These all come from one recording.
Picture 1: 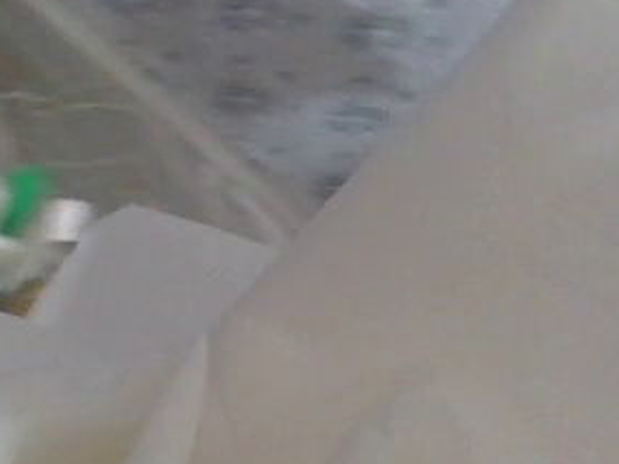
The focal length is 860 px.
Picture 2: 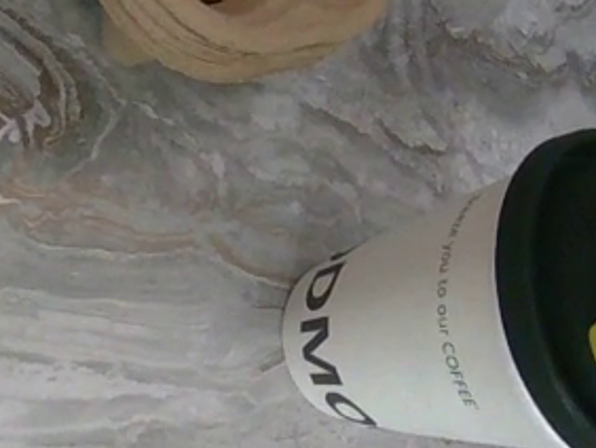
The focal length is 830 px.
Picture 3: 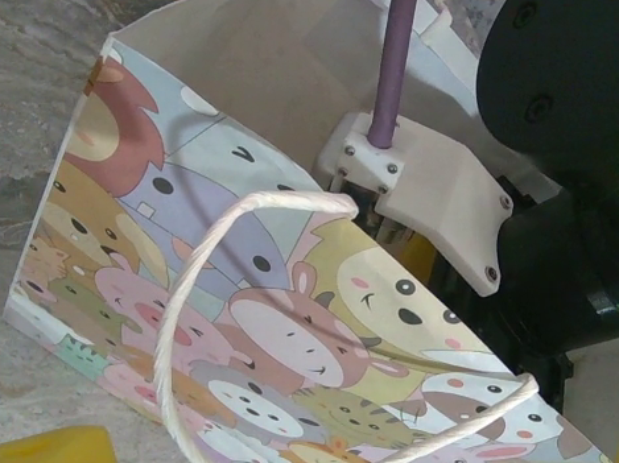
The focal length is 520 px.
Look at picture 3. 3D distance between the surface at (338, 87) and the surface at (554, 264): 0.13 m
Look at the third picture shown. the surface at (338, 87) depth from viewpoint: 0.25 m
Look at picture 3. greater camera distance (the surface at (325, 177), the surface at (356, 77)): the surface at (356, 77)
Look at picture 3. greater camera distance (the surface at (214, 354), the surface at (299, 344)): the surface at (214, 354)
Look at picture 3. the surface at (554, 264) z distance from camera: 0.17 m
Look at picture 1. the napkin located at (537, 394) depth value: 0.08 m
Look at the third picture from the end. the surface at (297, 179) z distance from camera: 0.71 m
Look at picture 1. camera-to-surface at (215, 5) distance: 0.58 m
